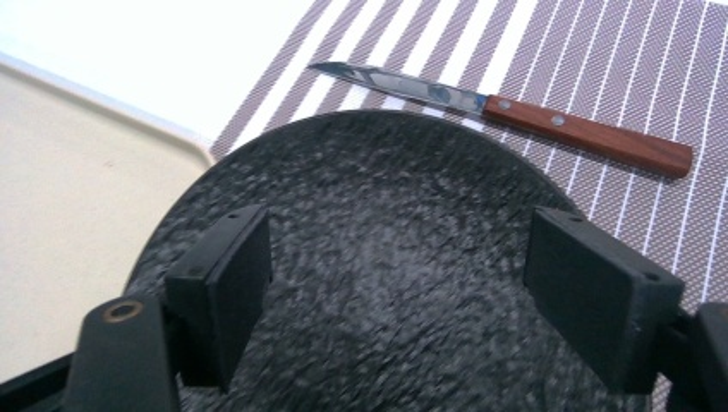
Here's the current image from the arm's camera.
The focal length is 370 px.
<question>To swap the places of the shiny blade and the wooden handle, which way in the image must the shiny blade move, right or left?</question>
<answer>right</answer>
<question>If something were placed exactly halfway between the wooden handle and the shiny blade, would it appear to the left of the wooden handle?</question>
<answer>yes</answer>
